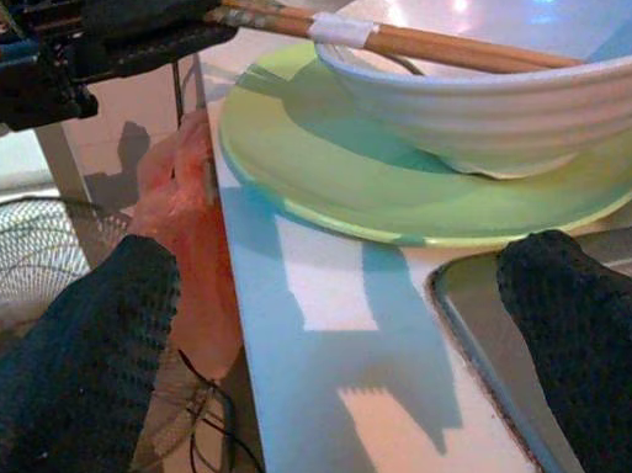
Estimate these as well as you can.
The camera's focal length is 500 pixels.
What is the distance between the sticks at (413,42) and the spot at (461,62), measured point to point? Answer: ~2.0 centimeters
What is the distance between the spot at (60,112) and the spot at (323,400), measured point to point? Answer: ~15.1 centimeters
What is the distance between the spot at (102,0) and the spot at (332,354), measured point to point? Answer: ~15.5 centimeters
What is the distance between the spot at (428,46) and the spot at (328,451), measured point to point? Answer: ~14.8 centimeters
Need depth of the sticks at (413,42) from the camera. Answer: ~19.1 centimeters
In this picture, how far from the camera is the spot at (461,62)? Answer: ~18.9 centimeters
